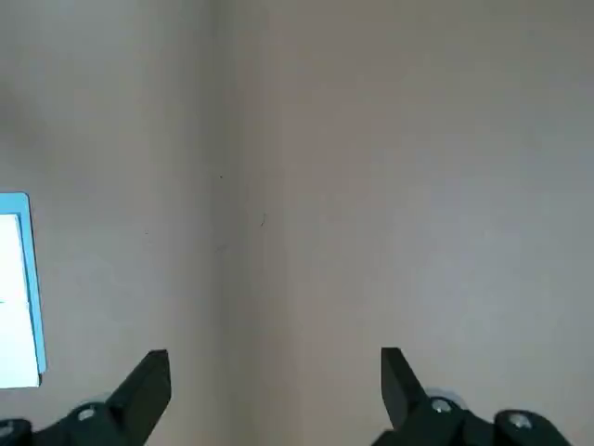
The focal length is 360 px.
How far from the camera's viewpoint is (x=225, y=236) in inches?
23.34

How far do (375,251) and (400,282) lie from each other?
0.220ft

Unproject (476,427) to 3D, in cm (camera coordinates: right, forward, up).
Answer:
(4.8, 9.5, -5.4)

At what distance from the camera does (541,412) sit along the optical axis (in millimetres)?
604

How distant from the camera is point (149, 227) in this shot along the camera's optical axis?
1.934 ft

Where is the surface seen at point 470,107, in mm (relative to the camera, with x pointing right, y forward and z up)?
(274, 570, 187)

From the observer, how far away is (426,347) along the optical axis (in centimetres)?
60.3

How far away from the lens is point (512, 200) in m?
0.581

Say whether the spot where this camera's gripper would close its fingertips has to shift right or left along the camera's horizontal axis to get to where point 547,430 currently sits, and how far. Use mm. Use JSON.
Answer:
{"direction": "right", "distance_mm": 69}

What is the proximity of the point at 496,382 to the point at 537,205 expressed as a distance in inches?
11.96

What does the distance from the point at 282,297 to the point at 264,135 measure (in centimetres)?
26.8

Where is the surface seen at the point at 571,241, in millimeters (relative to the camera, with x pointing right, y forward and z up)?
(449, 585, -27)

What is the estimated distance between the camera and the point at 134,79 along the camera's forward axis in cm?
57.2

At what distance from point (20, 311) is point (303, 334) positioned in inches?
18.52

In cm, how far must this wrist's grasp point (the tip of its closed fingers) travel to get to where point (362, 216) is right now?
45.2

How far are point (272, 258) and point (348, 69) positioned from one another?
1.077 ft

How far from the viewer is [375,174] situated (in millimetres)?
583

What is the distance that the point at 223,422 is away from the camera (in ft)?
2.013

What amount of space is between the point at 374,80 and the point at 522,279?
40.7cm

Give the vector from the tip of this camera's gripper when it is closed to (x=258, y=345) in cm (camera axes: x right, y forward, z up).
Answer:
(-5.9, 45.1, -14.9)

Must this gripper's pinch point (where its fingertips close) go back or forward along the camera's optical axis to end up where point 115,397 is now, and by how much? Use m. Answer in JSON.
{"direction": "back", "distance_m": 0.047}

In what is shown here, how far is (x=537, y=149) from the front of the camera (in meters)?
0.572
